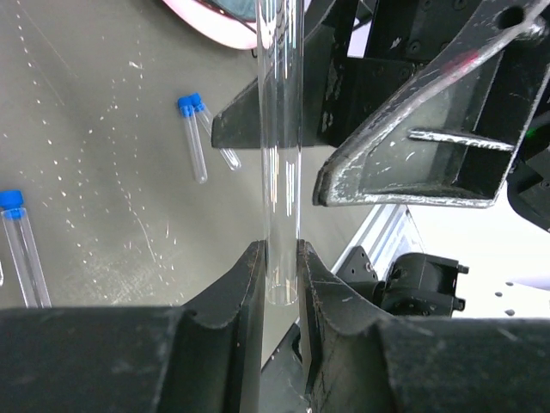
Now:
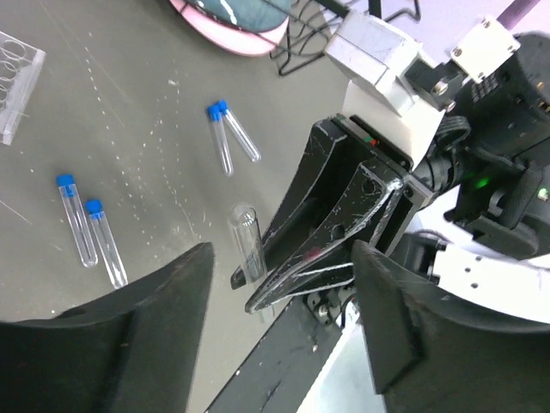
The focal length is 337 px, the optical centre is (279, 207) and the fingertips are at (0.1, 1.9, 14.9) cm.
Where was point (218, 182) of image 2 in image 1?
[187, 190]
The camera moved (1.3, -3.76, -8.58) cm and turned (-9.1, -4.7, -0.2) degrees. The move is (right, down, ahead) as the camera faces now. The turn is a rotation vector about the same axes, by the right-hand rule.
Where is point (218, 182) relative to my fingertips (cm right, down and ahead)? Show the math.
In image 1: (187, 190)
Lens distortion: small
Corrected for the turn = (187, 190) rotated by (9.1, 4.7, 0.2) degrees = (215, 136)
Shift in y = 136 - 182 = -46 px
Pixels from centre = 136 - 207 = -71 px
Depth = (focal length · move down - pixels from centre · move ahead) / shift = (337 · (-3.76) - (-71) · (-8.58)) / (-46) = (-1267.12 - 609.18) / (-46) = -1876.3 / (-46) = 40.8 cm
Right of the camera = (x - centre x) · depth / focal length = (218 - 279) · 40.8 / 337 = -7.4 cm
Down from the camera = (y - centre y) · depth / focal length = (182 - 207) · 40.8 / 337 = -3.0 cm
From the fingertips = (right, down, depth) - fingertips = (-7.4, -3.0, 40.8) - (0.1, 1.9, 14.9) = (-7.5, -4.9, 25.9) cm
Between the fingers? no
